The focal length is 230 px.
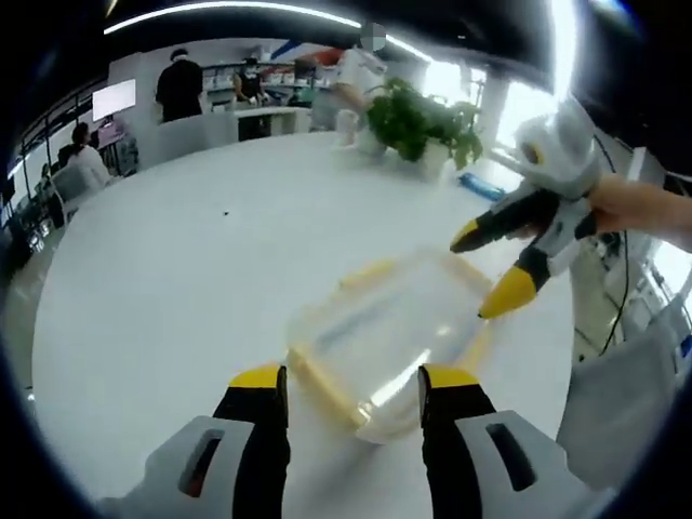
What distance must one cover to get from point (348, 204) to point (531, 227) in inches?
12.55

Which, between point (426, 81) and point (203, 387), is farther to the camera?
point (426, 81)

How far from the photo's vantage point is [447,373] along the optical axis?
0.091 m

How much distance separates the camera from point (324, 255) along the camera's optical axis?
0.306 m

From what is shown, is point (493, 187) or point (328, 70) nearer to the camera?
point (493, 187)

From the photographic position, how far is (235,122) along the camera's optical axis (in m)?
0.756

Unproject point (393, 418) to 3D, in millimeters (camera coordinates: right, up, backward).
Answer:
(32, -127, -150)

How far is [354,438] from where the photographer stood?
0.142 metres

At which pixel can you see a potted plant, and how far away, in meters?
(416, 119), 0.529 meters

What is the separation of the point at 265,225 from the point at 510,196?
339 mm

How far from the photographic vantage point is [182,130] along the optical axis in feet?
1.957

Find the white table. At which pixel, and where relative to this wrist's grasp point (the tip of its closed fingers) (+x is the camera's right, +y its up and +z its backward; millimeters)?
(162, 281), offset (-244, 22, -96)

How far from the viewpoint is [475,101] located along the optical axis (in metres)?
1.638

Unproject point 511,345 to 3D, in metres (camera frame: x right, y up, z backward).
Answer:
(0.202, -0.109, -0.226)

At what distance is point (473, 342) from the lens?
0.721ft

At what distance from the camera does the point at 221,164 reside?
1.814ft

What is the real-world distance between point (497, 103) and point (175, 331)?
5.125 m

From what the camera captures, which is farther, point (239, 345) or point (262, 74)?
point (262, 74)

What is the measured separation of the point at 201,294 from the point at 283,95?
517.6 centimetres
